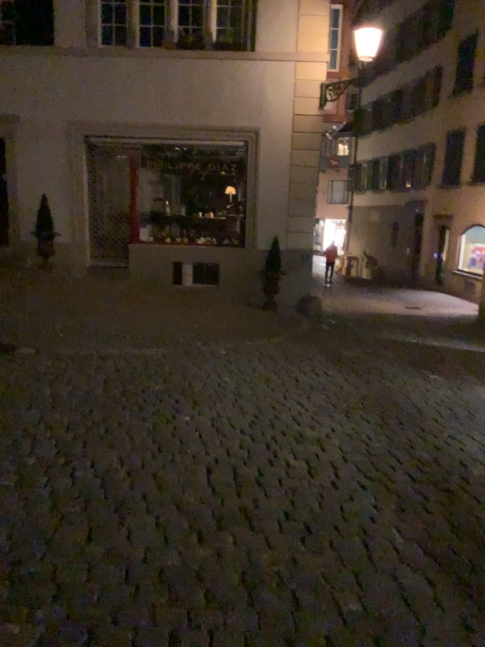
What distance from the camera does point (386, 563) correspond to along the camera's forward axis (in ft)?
7.84

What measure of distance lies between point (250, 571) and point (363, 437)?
75.7 inches

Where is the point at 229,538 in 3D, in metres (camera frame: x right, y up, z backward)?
(-0.05, -1.02, -2.46)

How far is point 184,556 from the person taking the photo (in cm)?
228

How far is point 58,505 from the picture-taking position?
2.58 meters

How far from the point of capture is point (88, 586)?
203 cm

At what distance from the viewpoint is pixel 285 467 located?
10.8ft

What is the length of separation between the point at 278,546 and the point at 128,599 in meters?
0.74

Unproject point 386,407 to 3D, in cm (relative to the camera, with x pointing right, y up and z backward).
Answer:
(127, -79, -469)

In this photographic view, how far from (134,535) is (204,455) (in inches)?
40.1

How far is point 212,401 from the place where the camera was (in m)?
4.43

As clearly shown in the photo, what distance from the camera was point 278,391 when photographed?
16.0ft

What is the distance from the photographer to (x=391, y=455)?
365 centimetres

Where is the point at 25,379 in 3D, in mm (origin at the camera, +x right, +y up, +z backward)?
(-1819, -527, -4508)

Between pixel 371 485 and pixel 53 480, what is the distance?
180 centimetres

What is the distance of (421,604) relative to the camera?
2.12 meters

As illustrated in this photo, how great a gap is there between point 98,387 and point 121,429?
0.98 metres
